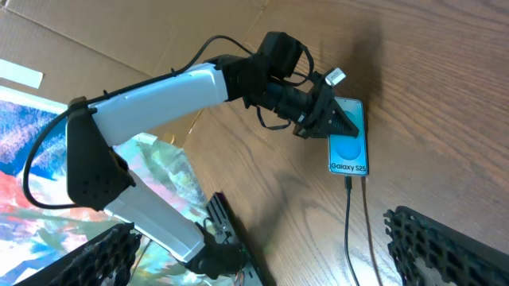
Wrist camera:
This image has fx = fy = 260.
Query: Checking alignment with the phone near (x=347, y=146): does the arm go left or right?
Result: Right, no doubt.
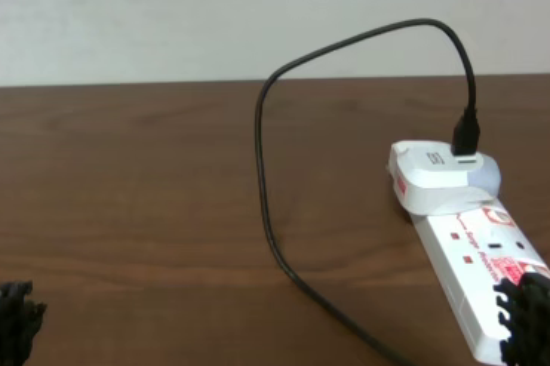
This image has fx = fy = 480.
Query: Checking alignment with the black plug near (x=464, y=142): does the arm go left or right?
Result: Right, no doubt.
